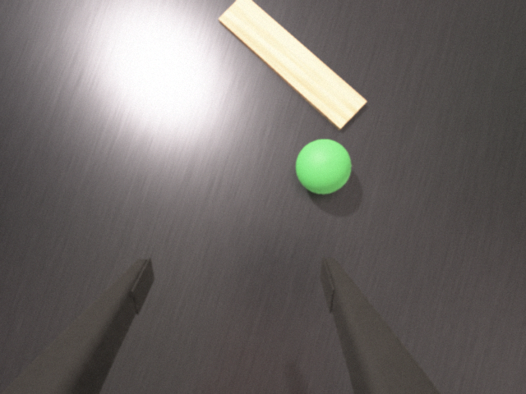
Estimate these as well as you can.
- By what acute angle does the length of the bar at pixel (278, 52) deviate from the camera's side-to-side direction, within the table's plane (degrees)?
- Approx. 44 degrees.
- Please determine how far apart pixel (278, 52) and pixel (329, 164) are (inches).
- Approx. 4.8 in.
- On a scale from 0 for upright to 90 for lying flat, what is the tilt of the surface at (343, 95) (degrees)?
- Approx. 90 degrees.
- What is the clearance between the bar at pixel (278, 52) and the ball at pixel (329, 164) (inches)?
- Approx. 0.9 in.
